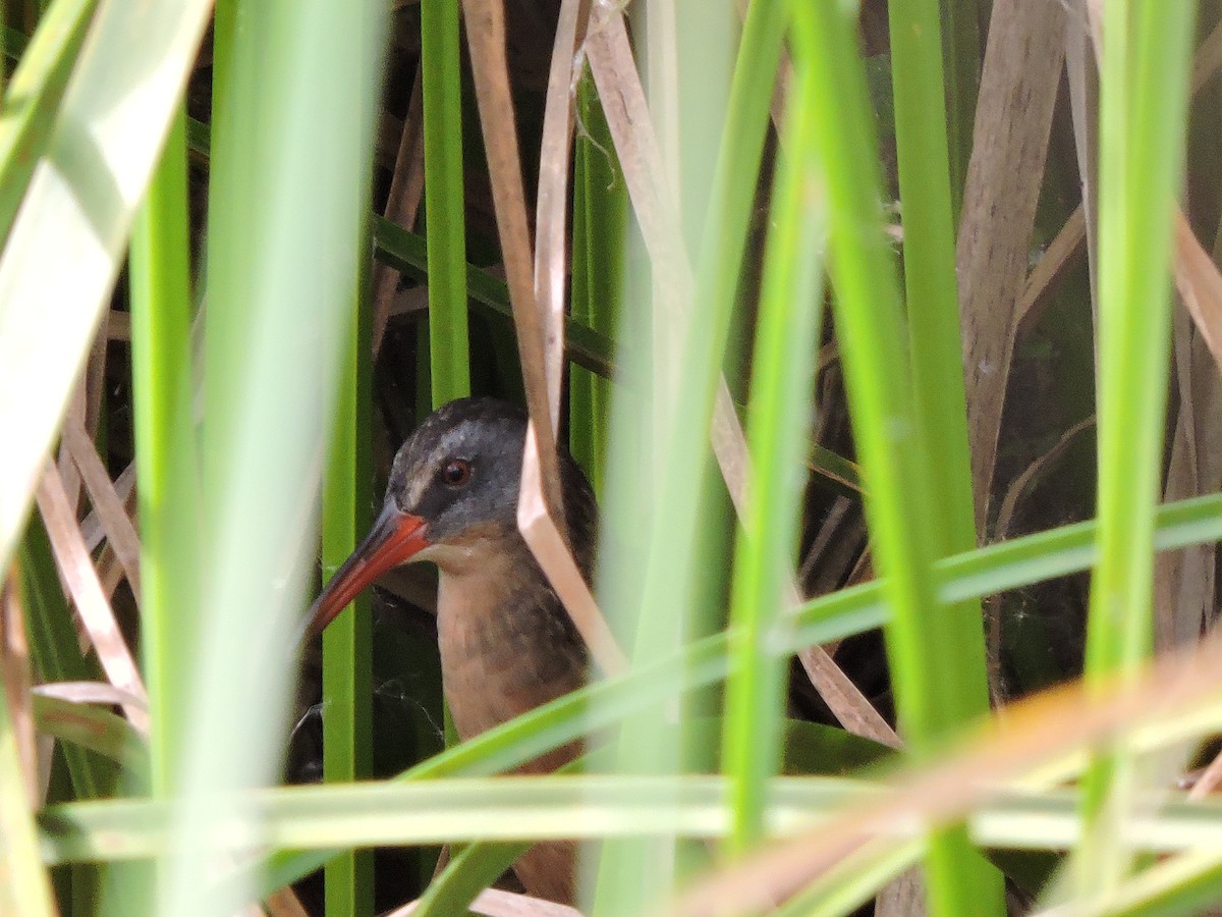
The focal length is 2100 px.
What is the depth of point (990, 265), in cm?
50.6
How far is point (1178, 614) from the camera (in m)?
0.54
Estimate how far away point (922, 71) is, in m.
0.39
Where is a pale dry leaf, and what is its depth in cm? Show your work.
Position in the image: (88, 594)
Edges: (47, 465), (145, 732)
Size in the image = √((145 - 47)² + (732 - 465)²) = 284 px
Real size ≈ 5.9 cm
Depth = focal length × real size / size in the image = 2100 × 5.9 / 284 = 43.6 cm
